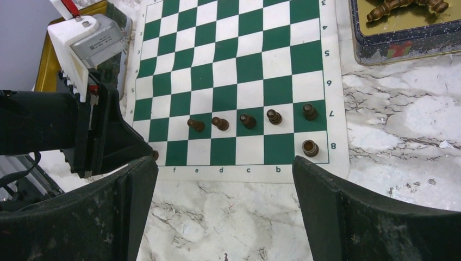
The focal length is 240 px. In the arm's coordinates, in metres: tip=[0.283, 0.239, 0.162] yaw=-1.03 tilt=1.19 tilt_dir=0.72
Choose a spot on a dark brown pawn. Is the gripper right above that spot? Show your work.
Dark brown pawn: at (219, 122)
Spot straight below the gripper: (276, 179)
Offset right in the image ~ -0.064 m
Offset up in the image ~ 0.072 m
Image right, in the arm's axes = (cos(yaw), sin(yaw)) = (cos(-1.03), sin(-1.03)) = (0.515, -0.857)
Image up, in the arm's axes = (-sin(yaw), cos(yaw)) = (0.857, 0.515)
Move = offset right * image right + offset up * image up = -0.064 * (0.515, -0.857) + 0.072 * (0.857, 0.515) = (0.029, 0.092) m
New position = tip + move = (0.283, 0.239) + (0.029, 0.092) = (0.312, 0.331) m
Length of the move = sqrt(0.029**2 + 0.092**2) = 0.096 m
Lined up (within 0.02 m)? 0.096 >= 0.02, so no
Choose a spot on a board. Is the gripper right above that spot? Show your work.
Board: at (234, 57)
Spot straight below the gripper: (276, 179)
Offset right in the image ~ -0.048 m
Offset up in the image ~ 0.171 m
Image right, in the arm's axes = (cos(yaw), sin(yaw)) = (cos(-1.03), sin(-1.03)) = (0.515, -0.857)
Image up, in the arm's axes = (-sin(yaw), cos(yaw)) = (0.857, 0.515)
Move = offset right * image right + offset up * image up = -0.048 * (0.515, -0.857) + 0.171 * (0.857, 0.515) = (0.122, 0.129) m
New position = tip + move = (0.283, 0.239) + (0.122, 0.129) = (0.405, 0.368) m
Length of the move = sqrt(0.122**2 + 0.129**2) = 0.178 m
Lined up (within 0.02 m)? 0.178 >= 0.02, so no
